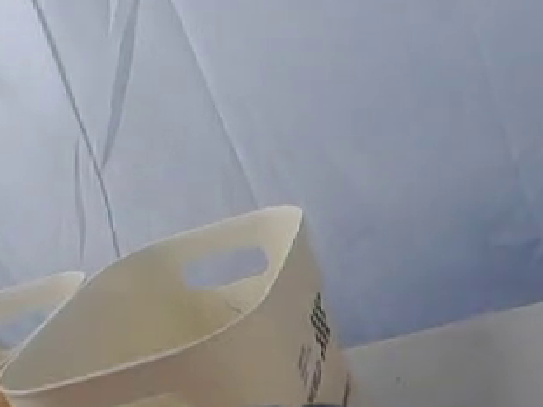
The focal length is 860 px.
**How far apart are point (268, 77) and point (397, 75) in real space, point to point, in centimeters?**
roughly 11.8 cm

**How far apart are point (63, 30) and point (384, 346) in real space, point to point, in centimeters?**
roughly 42.2 cm

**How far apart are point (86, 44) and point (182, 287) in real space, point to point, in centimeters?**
roughly 26.9 cm

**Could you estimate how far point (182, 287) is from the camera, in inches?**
Around 27.9 in.

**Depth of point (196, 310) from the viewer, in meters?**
Roughly 0.711 m from the viewpoint.

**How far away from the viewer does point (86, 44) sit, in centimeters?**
The depth is 82.8 cm.

